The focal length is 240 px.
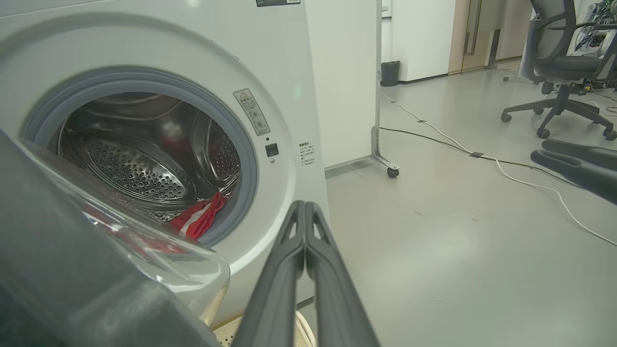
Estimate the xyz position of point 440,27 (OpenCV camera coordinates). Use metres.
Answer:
(1.524, -1.827, 2.695)

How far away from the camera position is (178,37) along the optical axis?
0.288 m

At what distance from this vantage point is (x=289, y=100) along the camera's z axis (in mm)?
377

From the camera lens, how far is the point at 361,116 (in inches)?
44.17

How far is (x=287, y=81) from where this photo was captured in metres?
0.363

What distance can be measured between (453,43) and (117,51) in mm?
3546

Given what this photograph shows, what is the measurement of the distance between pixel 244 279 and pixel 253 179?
0.224 metres

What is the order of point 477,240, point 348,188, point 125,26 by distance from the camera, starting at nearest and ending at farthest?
point 125,26 < point 477,240 < point 348,188

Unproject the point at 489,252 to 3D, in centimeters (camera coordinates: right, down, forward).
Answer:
(57.1, 22.2, 73.5)

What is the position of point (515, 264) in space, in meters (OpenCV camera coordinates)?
(0.618, 0.246, 0.689)

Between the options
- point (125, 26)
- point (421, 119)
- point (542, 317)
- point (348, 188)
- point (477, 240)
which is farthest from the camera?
point (421, 119)

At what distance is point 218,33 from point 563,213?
126.3 centimetres

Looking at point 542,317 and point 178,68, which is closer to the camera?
point 178,68

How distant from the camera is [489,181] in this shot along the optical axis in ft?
3.505

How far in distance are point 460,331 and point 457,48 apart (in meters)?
3.370

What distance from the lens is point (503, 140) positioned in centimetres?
140.2

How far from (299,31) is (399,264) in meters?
0.671

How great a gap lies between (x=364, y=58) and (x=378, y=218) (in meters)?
0.673

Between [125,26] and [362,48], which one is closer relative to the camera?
[125,26]

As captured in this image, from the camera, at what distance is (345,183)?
1126mm

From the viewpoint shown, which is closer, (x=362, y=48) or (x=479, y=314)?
(x=479, y=314)

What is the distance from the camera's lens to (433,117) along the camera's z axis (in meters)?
1.841

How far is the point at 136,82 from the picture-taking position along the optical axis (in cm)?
29.4
